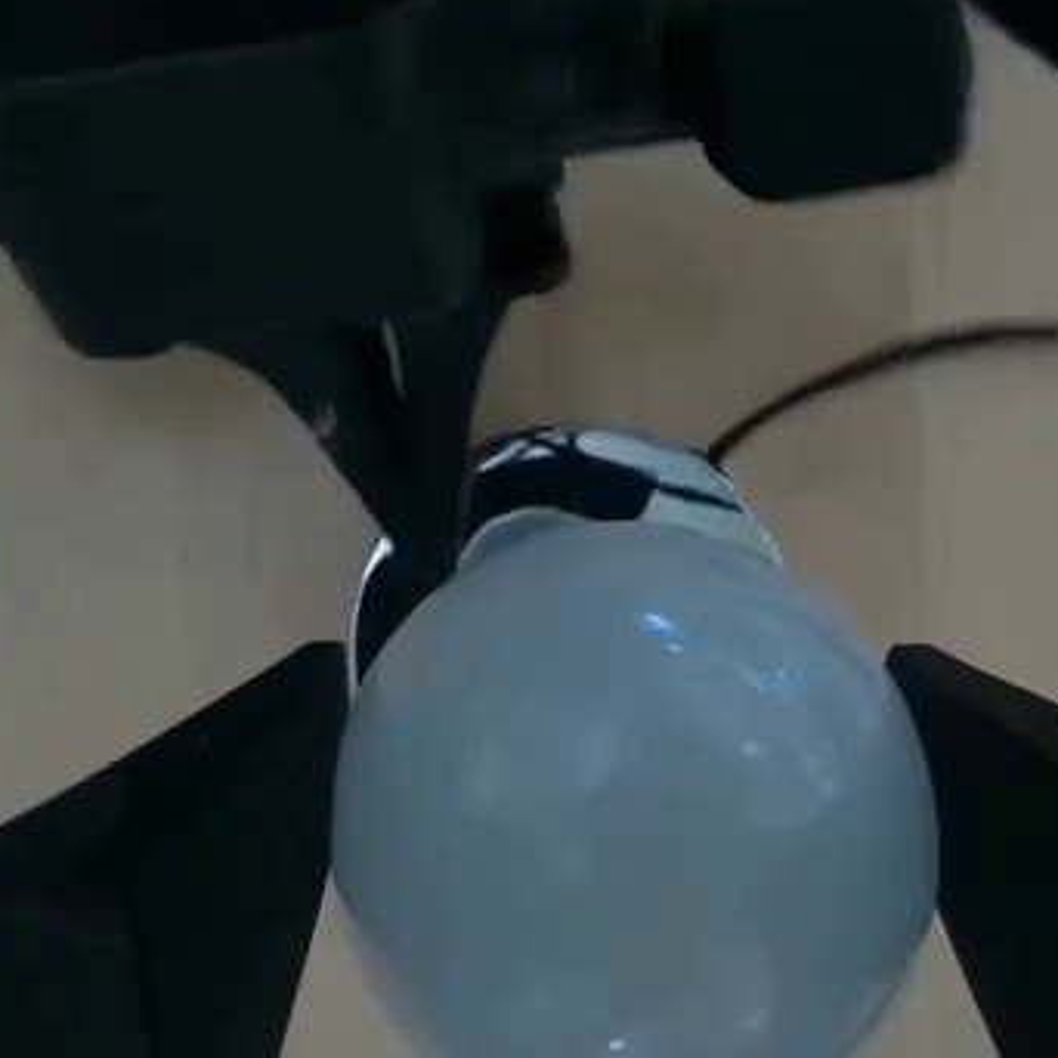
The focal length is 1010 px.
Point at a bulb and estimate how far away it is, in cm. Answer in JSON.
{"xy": [638, 824], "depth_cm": 8.5}
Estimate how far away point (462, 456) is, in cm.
19.0
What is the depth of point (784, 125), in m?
0.142
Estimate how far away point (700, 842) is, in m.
0.085
